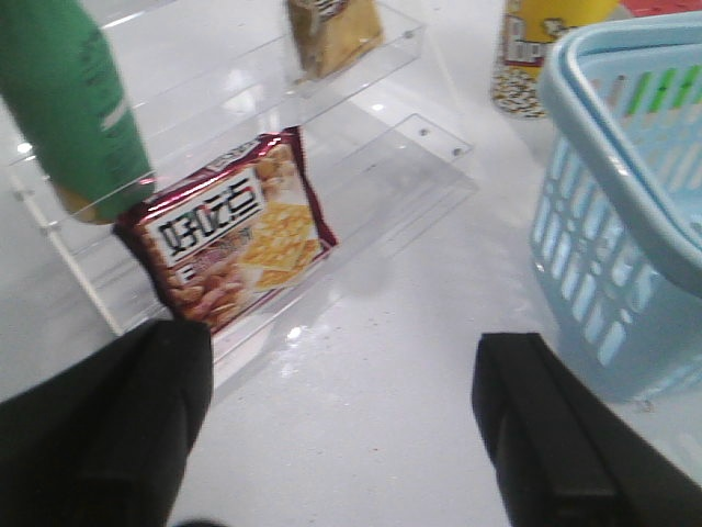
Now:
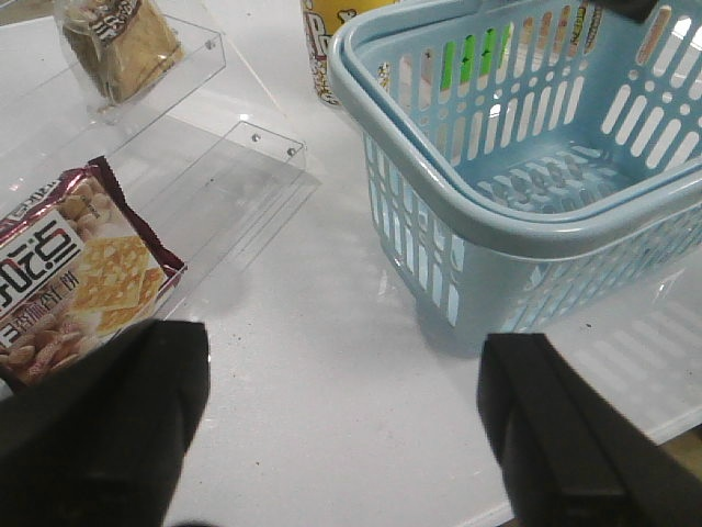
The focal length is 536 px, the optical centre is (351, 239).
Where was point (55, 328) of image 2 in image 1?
[223, 276]
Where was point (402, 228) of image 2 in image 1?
[569, 253]
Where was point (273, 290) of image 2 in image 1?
[416, 285]
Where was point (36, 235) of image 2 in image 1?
[230, 188]
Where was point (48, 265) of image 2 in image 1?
[232, 217]
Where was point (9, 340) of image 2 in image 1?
[185, 278]
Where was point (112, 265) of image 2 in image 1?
[281, 228]
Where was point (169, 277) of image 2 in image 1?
[323, 251]
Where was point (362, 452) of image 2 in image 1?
[482, 470]
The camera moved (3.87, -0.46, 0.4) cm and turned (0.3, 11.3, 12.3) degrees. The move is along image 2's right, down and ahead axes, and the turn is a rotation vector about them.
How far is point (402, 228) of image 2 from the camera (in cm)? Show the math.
Match in image 1: (569, 253)
Lens distortion: small
With the camera's turn undone = (569, 253) rotated by (-0.3, -11.3, -12.3) degrees = (453, 222)
Shift in x = 453 - 402 = 51 px
Pixels from centre = 453 - 351 = 102 px
Depth = (focal length × move right - pixels from centre × move ahead) / shift = (536 × 3.87 - 102 × 0.4) / 51 = (2074.32 - 40.8) / 51 = 2033.52 / 51 = 39.9 cm
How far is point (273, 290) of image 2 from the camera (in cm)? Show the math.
Match in image 1: (416, 285)
Lens distortion: small
With the camera's turn undone = (416, 285) rotated by (-0.3, -11.3, -12.3) degrees = (319, 284)
Shift in x = 319 - 273 = 46 px
Pixels from centre = 319 - 351 = -32 px
Depth = (focal length × move right - pixels from centre × move ahead) / shift = (536 × 3.87 - (-32) × 0.4) / 46 = (2074.32 - (-12.8)) / 46 = 2087.12 / 46 = 45.4 cm
